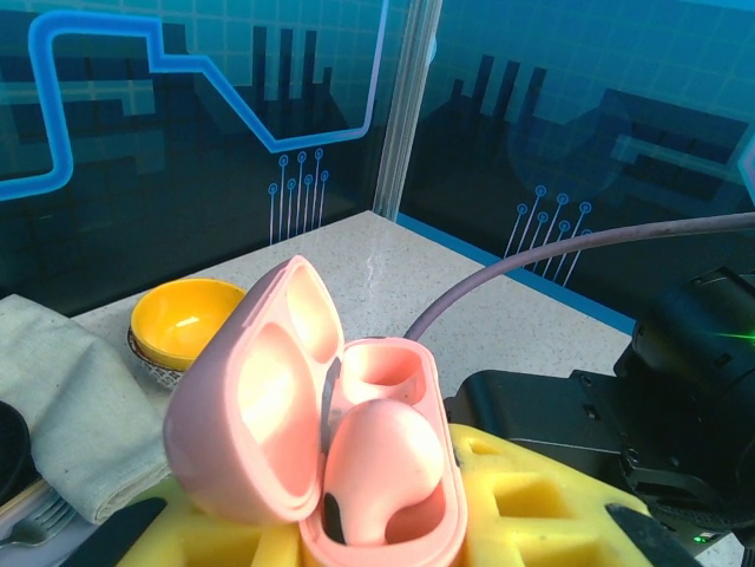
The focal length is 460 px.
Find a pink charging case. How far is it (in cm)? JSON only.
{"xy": [242, 428], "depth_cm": 4.9}
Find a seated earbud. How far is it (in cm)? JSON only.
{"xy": [383, 466], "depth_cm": 5.4}
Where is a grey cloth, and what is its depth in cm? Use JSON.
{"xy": [96, 428], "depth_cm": 34.2}
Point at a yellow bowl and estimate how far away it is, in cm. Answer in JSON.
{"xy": [182, 313], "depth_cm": 45.1}
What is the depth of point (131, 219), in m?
0.511
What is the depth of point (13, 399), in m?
0.374
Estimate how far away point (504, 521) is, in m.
0.057
